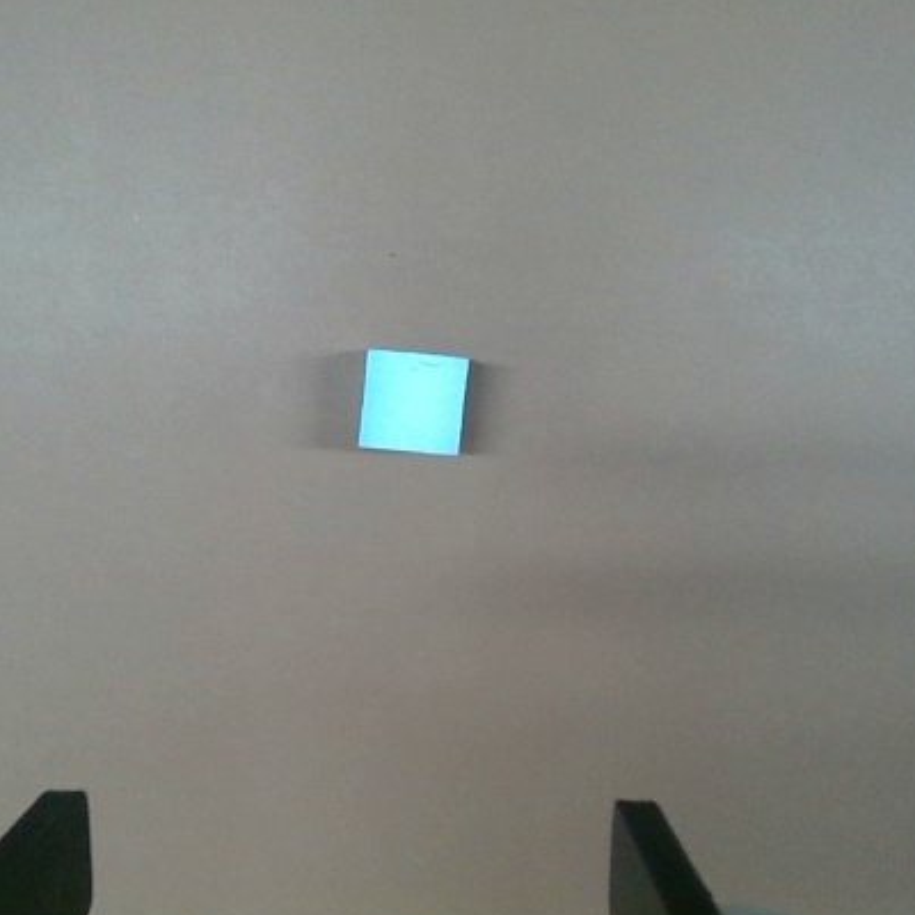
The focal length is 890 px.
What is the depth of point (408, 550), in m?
0.617
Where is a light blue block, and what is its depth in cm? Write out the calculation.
Pixel: (412, 408)
Endpoints: (408, 452), (419, 352)
Span in pixels = sqrt((419 - 408)**2 + (452 - 352)**2) = 101 px
Physical span ~ 6.1 cm
Distance from the camera = focal length * physical span / span in pixels = 890 * 6.1 / 101 = 53.8 cm
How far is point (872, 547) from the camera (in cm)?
62.1
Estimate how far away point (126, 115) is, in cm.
56.2
